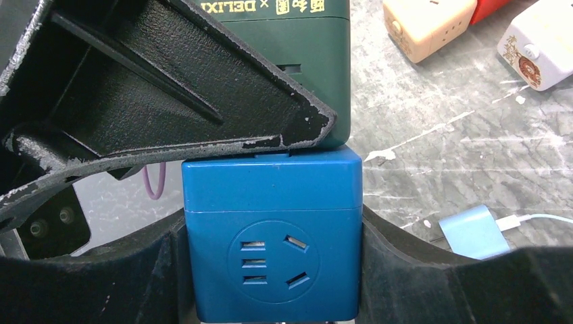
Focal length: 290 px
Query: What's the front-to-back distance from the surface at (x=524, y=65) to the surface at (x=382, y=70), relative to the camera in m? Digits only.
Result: 0.076
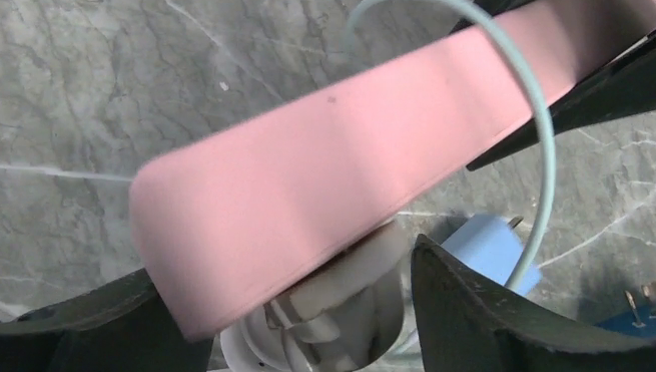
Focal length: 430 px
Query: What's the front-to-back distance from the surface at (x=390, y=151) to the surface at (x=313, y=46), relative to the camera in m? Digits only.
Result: 0.133
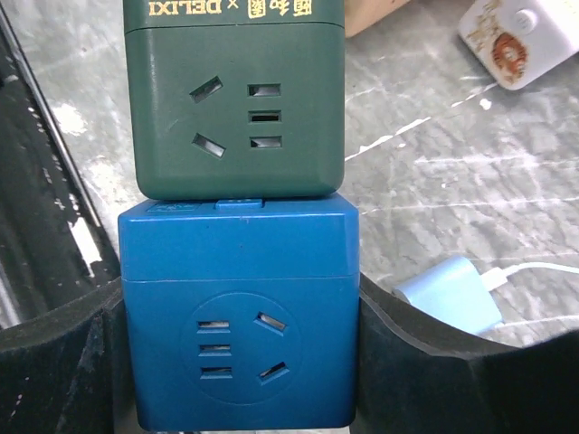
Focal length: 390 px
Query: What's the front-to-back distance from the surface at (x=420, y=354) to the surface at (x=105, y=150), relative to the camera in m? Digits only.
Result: 0.185
